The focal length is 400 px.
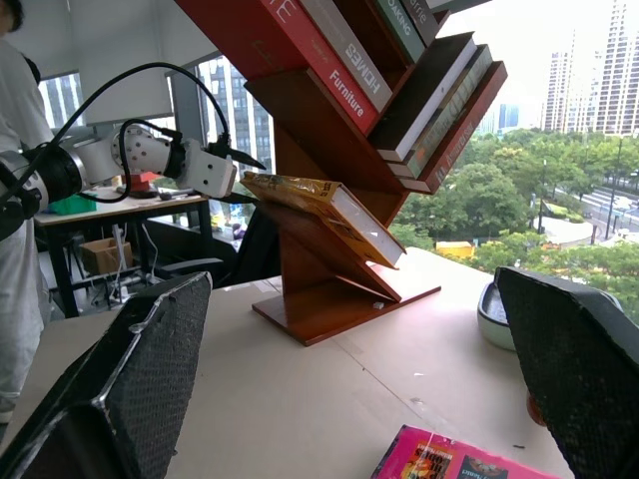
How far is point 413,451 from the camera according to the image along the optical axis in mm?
312

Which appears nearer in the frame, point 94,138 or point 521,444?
point 521,444

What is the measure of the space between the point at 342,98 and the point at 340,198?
0.450 feet

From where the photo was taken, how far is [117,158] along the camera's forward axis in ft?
1.536

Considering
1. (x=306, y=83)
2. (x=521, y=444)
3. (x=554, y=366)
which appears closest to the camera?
(x=554, y=366)

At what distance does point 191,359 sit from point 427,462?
0.281 meters

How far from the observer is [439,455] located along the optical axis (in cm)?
30.4

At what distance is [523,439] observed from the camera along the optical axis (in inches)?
13.80

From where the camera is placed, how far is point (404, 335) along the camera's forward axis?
540mm

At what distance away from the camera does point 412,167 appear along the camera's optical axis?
1.755 feet

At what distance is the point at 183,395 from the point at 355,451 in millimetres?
326

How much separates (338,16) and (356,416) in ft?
1.466

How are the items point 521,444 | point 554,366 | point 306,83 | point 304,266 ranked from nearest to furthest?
point 554,366 < point 521,444 < point 306,83 < point 304,266

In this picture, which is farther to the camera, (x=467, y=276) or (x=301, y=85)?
(x=467, y=276)

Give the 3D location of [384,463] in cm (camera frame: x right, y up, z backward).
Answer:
(5.6, -17.5, -30.5)

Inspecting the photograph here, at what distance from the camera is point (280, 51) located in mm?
452

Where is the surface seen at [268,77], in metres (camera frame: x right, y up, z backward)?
(-0.059, 0.210, -0.507)

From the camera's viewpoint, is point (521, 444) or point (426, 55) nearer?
point (521, 444)

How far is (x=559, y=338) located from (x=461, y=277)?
67.6cm

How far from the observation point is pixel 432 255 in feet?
2.660

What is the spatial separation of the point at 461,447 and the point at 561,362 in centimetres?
28.2

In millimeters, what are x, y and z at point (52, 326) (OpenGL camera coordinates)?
(-434, -145, -646)

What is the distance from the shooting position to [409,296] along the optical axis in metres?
0.633
